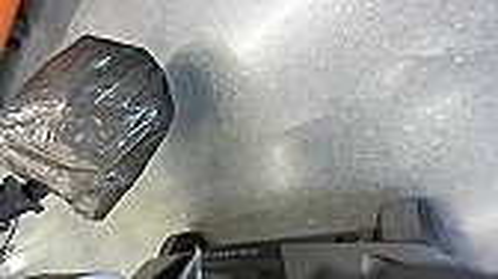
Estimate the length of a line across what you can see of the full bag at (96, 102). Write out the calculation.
Actual size ≈ 30.7 cm
Endpoints: (42, 184), (132, 49)
Apparent size = √((132 − 42)² + (184 − 49)²) = 162 px
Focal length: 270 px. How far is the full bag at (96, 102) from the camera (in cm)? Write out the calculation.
Depth = focal length × actual size ÷ apparent size = 270 × 30.7 ÷ 162 = 51.2 cm
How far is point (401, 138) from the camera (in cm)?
46.2
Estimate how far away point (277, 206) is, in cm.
63.2
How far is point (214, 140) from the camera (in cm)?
68.6
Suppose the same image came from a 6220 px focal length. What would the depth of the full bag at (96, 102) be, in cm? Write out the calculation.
Depth = focal length × actual size ÷ apparent size = 6220 × 30.7 ÷ 162 = 1178.7 cm
